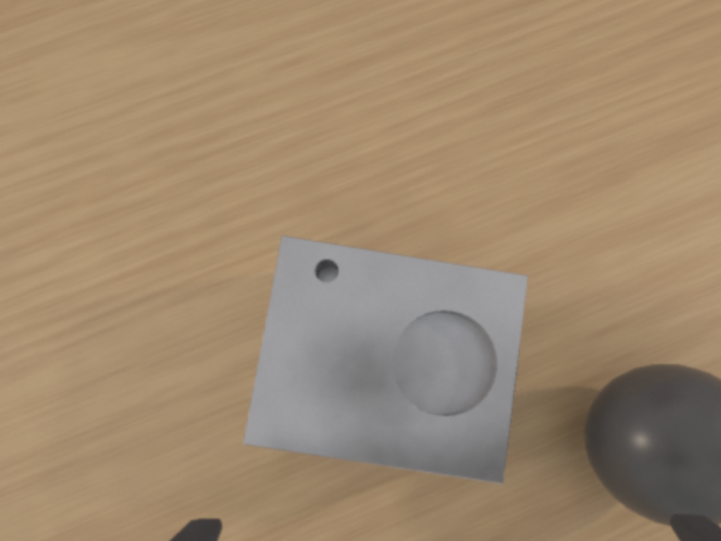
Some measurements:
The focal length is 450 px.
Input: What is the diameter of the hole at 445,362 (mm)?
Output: 36
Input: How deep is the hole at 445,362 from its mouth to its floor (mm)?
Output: 7
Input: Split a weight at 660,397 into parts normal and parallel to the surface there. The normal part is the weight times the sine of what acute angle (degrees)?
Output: 39
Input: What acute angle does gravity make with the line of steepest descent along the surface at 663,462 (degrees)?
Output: 53
